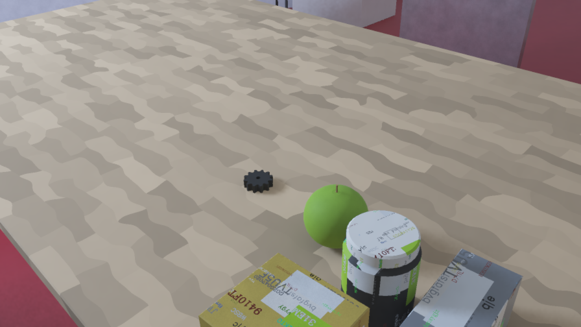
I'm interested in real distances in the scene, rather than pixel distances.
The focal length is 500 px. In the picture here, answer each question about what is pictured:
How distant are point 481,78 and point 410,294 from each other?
69.3cm

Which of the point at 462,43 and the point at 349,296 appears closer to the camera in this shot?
the point at 349,296

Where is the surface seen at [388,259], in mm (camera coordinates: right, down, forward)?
(85, 84, 435)

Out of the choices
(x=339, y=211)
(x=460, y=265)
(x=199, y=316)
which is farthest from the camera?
(x=339, y=211)

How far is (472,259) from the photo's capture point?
49.4cm

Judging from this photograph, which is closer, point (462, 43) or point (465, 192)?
point (465, 192)

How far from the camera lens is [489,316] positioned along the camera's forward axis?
434 mm

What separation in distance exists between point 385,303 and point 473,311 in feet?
0.252

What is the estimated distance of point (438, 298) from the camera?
1.487 ft

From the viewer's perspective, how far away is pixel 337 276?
0.575 metres

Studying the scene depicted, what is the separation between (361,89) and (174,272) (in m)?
0.572

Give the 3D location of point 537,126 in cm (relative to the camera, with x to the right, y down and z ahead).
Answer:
(42.6, -6.4, 85.6)

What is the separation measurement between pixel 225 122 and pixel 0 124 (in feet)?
1.355

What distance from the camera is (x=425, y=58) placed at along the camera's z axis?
3.704 feet

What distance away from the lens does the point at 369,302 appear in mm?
464

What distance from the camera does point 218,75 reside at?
107.8 cm

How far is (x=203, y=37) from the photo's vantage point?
129.2cm
